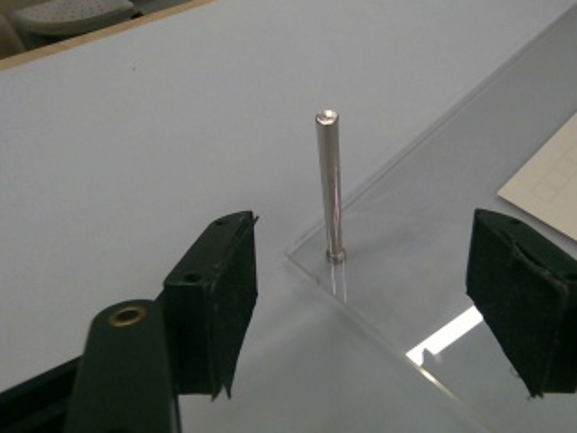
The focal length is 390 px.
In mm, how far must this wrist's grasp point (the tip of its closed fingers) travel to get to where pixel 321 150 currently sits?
28

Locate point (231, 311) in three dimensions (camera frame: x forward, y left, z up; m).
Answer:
(0.082, 0.011, -0.019)

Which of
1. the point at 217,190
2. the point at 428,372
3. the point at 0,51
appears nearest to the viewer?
the point at 428,372

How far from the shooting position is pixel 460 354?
126 mm

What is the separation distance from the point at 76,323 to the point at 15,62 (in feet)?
0.869

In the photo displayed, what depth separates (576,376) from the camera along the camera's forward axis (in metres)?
0.067

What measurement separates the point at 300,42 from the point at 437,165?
13.9 cm

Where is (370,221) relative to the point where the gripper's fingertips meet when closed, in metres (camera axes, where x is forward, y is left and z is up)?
(0.053, -0.015, 0.006)

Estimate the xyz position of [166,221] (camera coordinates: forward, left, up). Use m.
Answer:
(0.181, 0.054, -0.002)

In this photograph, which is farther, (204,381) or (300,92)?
(300,92)

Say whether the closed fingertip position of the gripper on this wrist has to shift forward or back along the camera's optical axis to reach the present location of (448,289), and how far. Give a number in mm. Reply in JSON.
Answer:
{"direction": "forward", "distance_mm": 29}

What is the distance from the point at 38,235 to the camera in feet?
0.609

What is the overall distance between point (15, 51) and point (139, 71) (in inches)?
58.45

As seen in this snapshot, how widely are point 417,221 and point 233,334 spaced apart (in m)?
0.105

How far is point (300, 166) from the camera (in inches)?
7.52

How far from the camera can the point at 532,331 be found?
0.071 meters

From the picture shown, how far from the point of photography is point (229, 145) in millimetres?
207

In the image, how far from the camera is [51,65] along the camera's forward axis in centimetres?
28.0

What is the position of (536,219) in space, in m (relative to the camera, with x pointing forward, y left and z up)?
(0.154, -0.103, -0.001)

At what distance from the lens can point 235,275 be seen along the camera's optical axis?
83 mm

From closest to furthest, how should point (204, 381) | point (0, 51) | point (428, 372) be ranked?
point (204, 381) → point (428, 372) → point (0, 51)

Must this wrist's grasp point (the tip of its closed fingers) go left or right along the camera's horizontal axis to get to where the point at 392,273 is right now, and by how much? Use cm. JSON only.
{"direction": "right", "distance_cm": 2.0}

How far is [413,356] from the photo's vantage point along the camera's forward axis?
0.128 meters

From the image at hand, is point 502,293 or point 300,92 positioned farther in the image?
point 300,92

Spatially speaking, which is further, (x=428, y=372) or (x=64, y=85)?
(x=64, y=85)

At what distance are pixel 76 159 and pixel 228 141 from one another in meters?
0.080

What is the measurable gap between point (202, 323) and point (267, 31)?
254 mm
